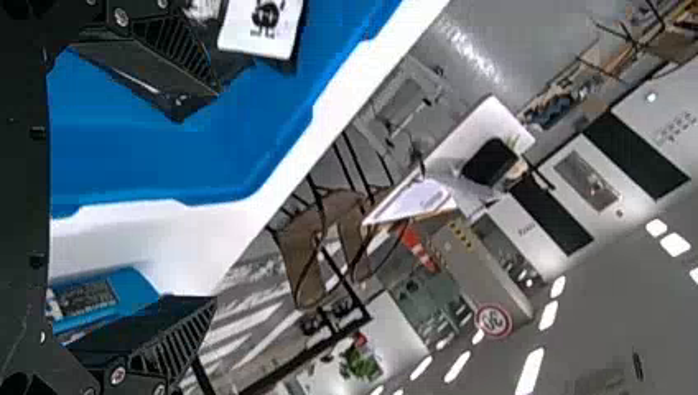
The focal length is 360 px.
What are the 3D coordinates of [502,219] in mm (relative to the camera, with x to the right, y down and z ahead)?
(4196, 646, 9719)

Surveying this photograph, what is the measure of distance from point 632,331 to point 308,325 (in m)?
5.571

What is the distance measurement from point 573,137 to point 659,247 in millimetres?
3598

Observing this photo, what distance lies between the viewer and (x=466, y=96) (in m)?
2.902

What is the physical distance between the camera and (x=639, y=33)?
13.364 feet

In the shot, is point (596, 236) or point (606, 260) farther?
point (596, 236)

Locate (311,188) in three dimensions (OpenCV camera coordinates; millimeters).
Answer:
(-165, -34, 1570)

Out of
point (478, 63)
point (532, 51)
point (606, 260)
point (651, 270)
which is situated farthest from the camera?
point (606, 260)

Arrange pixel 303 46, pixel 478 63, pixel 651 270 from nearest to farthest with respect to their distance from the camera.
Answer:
pixel 303 46
pixel 478 63
pixel 651 270

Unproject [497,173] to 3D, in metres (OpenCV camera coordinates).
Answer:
(0.581, -0.088, 1.391)

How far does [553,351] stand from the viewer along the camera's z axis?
5.121 metres

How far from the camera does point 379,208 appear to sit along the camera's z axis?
122.0cm

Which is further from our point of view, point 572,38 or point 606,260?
point 606,260

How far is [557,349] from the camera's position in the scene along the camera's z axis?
511.2 centimetres

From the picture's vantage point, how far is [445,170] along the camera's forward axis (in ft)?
4.506

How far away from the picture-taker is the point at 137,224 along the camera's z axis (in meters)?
0.432

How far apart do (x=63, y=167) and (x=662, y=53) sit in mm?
4563

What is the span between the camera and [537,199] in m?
9.238

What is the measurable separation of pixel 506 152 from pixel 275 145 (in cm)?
122.8

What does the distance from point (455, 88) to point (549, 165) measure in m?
7.690

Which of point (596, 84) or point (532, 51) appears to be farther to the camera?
point (596, 84)

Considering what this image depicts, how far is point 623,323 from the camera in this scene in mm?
4473

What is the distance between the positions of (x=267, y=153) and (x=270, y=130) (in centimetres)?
2.3
